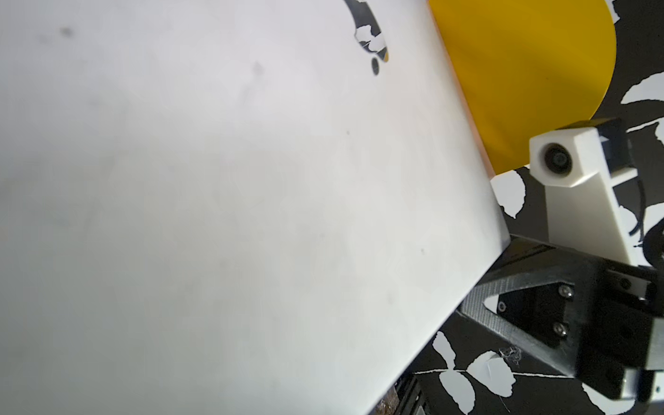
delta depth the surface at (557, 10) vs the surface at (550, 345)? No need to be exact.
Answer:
99 mm
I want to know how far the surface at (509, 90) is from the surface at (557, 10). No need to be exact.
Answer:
71 mm
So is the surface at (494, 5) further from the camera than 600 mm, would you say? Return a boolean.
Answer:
False
